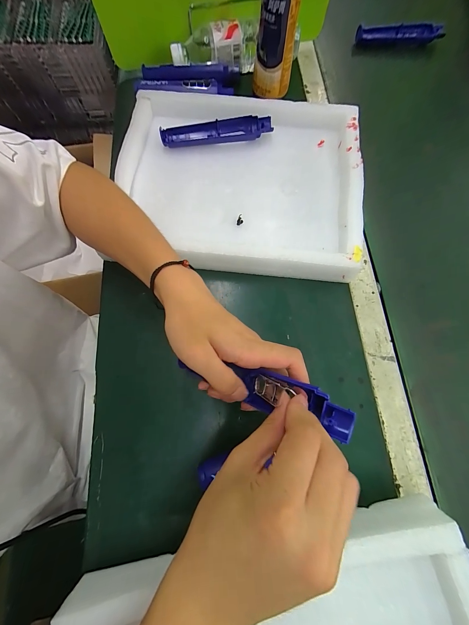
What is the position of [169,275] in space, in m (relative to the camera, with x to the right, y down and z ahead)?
(-0.063, -0.036, 0.239)

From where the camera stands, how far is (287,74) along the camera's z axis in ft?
1.354

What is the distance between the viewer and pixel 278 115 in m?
0.391

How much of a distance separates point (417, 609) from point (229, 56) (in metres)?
0.749

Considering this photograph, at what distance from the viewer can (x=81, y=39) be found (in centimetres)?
59.7

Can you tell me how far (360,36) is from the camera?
490mm

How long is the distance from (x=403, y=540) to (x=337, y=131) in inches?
19.97

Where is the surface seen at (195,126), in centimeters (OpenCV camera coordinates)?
(-6.1, -29.2, 38.4)

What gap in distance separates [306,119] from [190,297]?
375mm

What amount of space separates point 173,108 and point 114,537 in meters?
0.592

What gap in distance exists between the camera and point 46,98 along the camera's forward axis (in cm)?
64.0

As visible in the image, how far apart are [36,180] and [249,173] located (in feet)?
0.892

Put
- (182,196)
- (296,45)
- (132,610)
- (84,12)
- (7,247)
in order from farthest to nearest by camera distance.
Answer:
(84,12), (296,45), (182,196), (7,247), (132,610)

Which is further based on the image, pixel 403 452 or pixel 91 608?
pixel 403 452

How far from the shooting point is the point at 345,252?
0.310 m

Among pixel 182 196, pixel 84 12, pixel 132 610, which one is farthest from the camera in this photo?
pixel 84 12

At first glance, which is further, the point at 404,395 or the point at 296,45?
the point at 296,45

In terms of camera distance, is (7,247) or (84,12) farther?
(84,12)

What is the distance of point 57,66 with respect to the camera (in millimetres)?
586

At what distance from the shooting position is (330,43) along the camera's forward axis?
1.851 feet

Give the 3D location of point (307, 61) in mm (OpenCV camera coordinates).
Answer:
(141, -488, 476)

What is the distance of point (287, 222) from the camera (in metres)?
0.354

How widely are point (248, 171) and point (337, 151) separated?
14.6 centimetres
